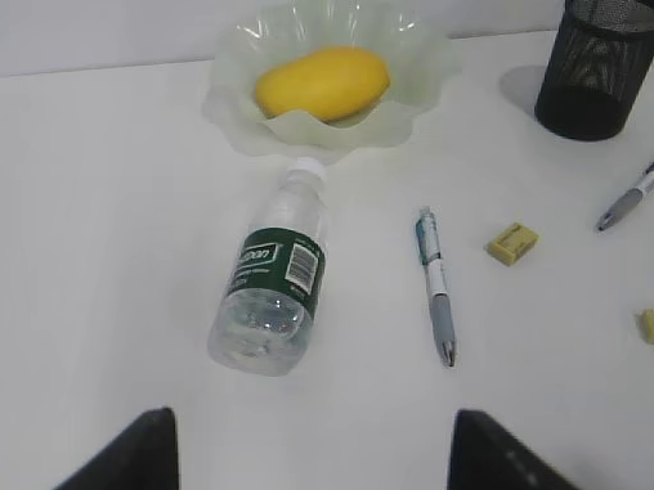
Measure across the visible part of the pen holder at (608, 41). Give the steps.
Real span ~ 7.3 cm
Edge pixels: (553, 51), (644, 78)
Span in pixels = sqrt((644 - 553)**2 + (78 - 51)**2) = 95 px
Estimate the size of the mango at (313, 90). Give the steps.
Real span ~ 11.2 cm
Edge pixels: (263, 111), (382, 62)
Span in pixels = sqrt((382 - 263)**2 + (111 - 62)**2) = 129 px
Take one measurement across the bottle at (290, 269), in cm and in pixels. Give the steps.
Real span ~ 5.4 cm
Edge pixels: (240, 252), (320, 280)
Span in pixels = sqrt((320 - 240)**2 + (280 - 252)**2) = 85 px
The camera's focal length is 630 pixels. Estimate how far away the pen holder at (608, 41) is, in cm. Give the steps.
Depth = focal length * real span / span in pixels = 630 * 7.3 / 95 = 48.4 cm
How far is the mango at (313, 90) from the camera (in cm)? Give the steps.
Depth = focal length * real span / span in pixels = 630 * 11.2 / 129 = 54.7 cm
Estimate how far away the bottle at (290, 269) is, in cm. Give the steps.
Depth = focal length * real span / span in pixels = 630 * 5.4 / 85 = 40.0 cm
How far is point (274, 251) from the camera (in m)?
0.40
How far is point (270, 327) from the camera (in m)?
0.38
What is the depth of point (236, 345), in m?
0.40
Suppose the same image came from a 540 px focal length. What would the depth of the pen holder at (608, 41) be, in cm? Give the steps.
Depth = focal length * real span / span in pixels = 540 * 7.3 / 95 = 41.5 cm
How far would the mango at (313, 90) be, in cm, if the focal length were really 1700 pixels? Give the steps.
Depth = focal length * real span / span in pixels = 1700 * 11.2 / 129 = 147.6 cm
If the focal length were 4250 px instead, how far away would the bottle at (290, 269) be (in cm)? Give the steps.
Depth = focal length * real span / span in pixels = 4250 * 5.4 / 85 = 270.0 cm
